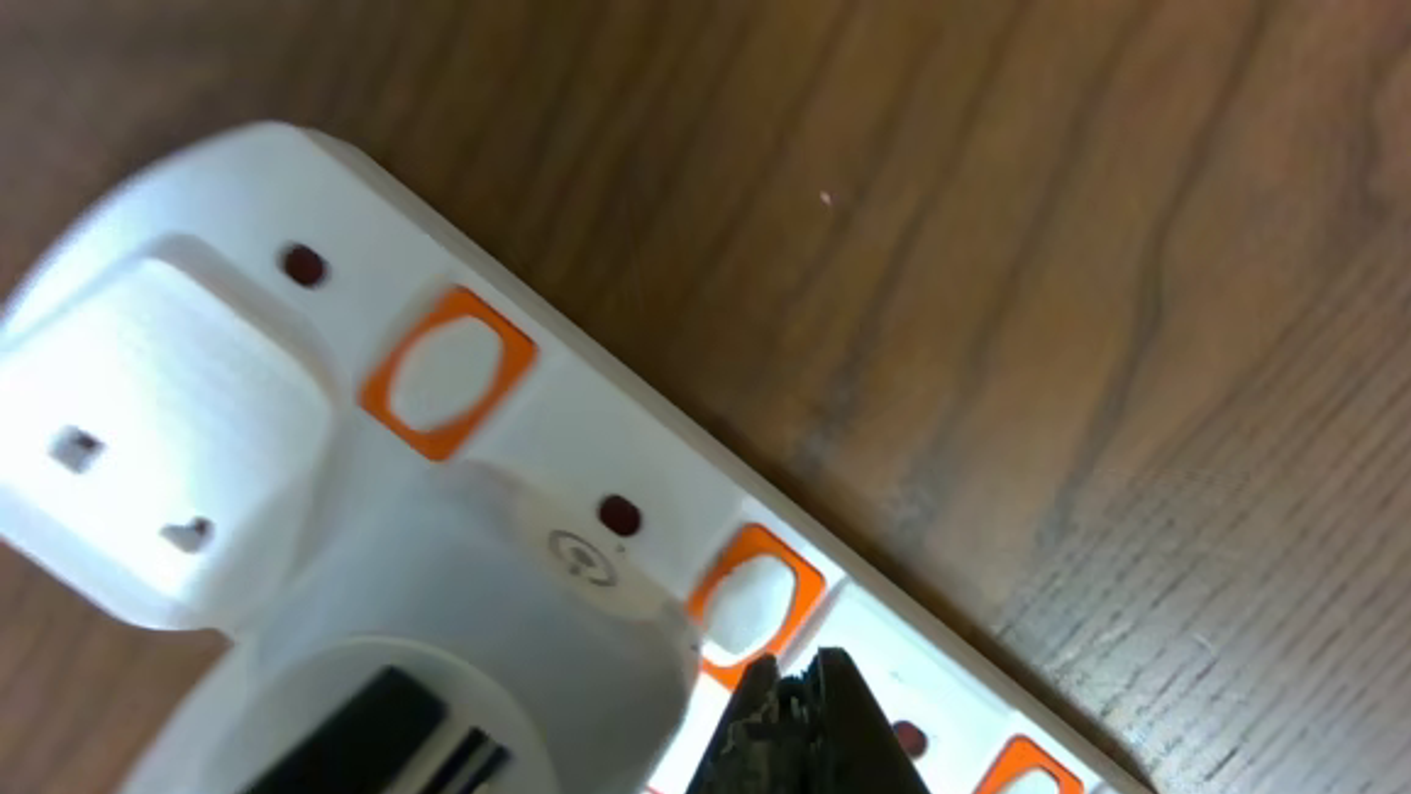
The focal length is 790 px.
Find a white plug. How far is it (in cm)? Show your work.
Location: (164, 436)
Endpoints: (167, 252), (167, 626)
Apparent size = 626 - 252 = 374 px
Actual size ≈ 5.2 cm
Distance from the camera = focal length * actual size / apparent size = 790 * 5.2 / 374 = 11.0 cm
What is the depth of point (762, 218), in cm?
12.7
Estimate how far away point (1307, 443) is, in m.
0.133
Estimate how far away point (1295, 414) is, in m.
0.132
